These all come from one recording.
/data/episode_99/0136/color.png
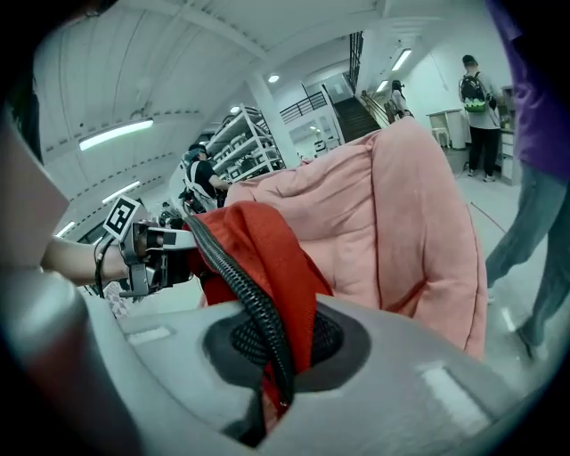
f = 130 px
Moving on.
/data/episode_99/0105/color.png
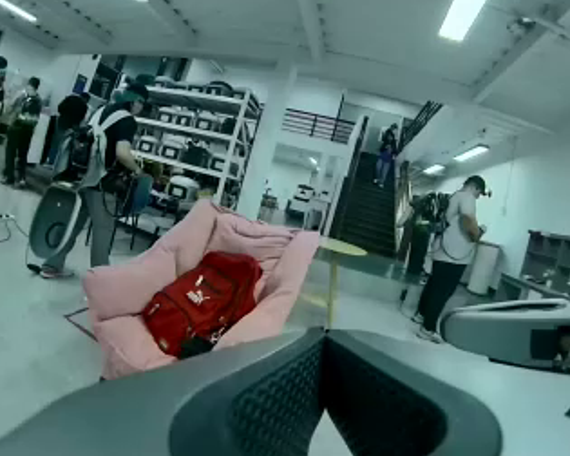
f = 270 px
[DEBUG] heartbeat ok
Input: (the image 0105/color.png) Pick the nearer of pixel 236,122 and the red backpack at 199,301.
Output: The red backpack at 199,301.
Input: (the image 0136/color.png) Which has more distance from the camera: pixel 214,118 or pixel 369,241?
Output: Pixel 214,118.
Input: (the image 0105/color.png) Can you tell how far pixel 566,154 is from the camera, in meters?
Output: 2.151 m.
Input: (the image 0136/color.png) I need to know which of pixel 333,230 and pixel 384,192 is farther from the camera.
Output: Pixel 333,230.
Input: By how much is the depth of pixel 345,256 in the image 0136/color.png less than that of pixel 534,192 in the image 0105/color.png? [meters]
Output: 2.439 m.
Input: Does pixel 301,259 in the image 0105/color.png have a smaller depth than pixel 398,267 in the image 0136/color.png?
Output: No.
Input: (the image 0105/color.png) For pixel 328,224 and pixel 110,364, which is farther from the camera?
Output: Pixel 328,224.
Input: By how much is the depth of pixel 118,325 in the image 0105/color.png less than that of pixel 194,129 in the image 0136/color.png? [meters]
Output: 1.709 m.
